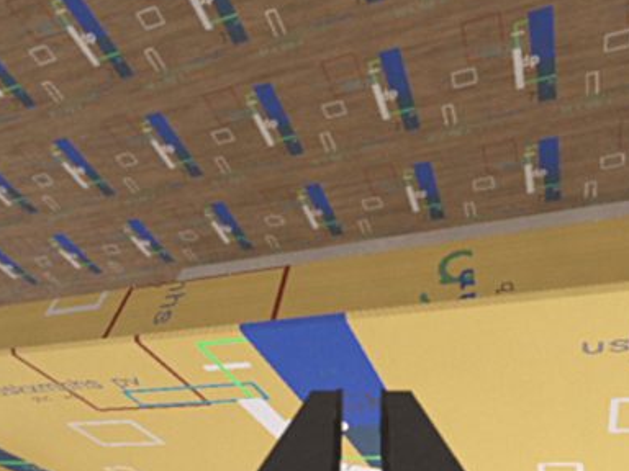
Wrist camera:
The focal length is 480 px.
Operator: Estimate the camera's range to the point at column 36, row 416. Reply in plain English.
Robot: The depth of the point at column 36, row 416 is 10.9 inches.
Operator: Estimate the camera's range to the point at column 287, row 25. Reply in plain English.
Robot: The depth of the point at column 287, row 25 is 33.8 inches.
Operator: Estimate the camera's range to the point at column 230, row 115. Reply in plain English.
Robot: The depth of the point at column 230, row 115 is 40.1 inches.
Operator: Estimate the camera's range to the point at column 192, row 422. Reply in plain English.
Robot: The depth of the point at column 192, row 422 is 9.9 inches.
Operator: Estimate the camera's range to the point at column 138, row 444. Reply in plain English.
Robot: The depth of the point at column 138, row 444 is 11.3 inches.
Operator: Estimate the camera's range to the point at column 477, row 270. Reply in plain English.
Robot: The depth of the point at column 477, row 270 is 6.0 inches.
